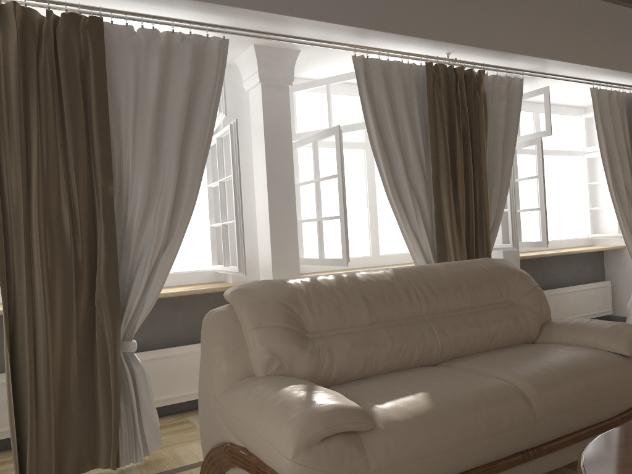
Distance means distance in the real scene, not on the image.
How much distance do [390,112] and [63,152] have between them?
1963 millimetres

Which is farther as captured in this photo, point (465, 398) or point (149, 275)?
point (149, 275)

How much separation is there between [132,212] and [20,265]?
563 mm

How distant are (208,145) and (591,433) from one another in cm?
228

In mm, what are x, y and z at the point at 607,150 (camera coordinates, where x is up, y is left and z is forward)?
(742, -2496, 4684)

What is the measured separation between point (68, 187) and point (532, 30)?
336cm

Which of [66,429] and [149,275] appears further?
[149,275]

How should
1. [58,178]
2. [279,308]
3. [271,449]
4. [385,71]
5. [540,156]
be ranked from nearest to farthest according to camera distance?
[271,449] < [279,308] < [58,178] < [385,71] < [540,156]

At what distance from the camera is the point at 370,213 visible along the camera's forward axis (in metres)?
4.47

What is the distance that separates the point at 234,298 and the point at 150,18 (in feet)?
4.86

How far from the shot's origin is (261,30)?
3188 millimetres

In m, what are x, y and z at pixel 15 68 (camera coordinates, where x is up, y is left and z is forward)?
(0.74, 1.32, 2.41)

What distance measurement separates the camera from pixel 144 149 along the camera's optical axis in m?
2.76

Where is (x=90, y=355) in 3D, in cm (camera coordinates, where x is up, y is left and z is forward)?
(-57, 110, 266)

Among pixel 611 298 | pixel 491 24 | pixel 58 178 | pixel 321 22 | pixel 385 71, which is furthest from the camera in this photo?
pixel 611 298

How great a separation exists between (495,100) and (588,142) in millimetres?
2451

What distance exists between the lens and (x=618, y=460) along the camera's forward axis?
157 cm

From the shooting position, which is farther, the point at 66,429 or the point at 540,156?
the point at 540,156

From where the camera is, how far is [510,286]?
2995 mm

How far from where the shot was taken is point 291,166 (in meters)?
3.59

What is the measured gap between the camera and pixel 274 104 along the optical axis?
3.54 metres

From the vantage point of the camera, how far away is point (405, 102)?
142 inches

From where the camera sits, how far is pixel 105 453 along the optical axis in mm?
2625
